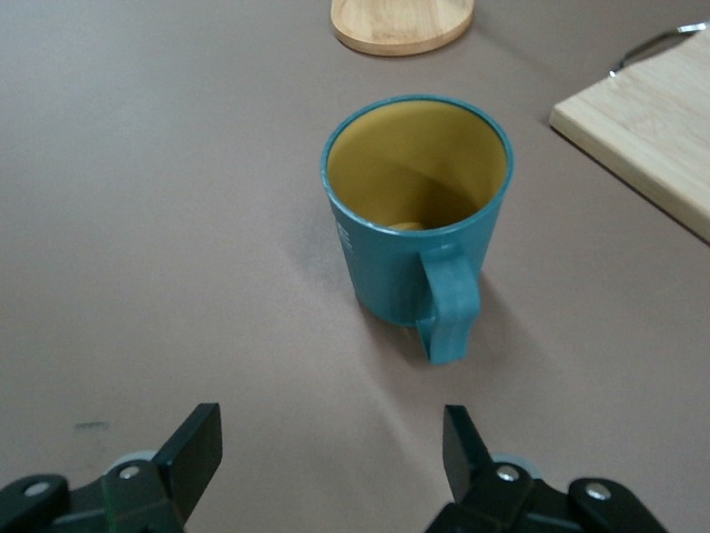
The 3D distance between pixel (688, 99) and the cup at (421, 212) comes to 8.3 inches.
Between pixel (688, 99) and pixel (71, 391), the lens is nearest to pixel (71, 391).
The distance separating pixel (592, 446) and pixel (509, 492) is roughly 5.3 inches.
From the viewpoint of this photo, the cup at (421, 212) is 10.8 inches away.
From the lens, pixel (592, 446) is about 8.1 inches away.
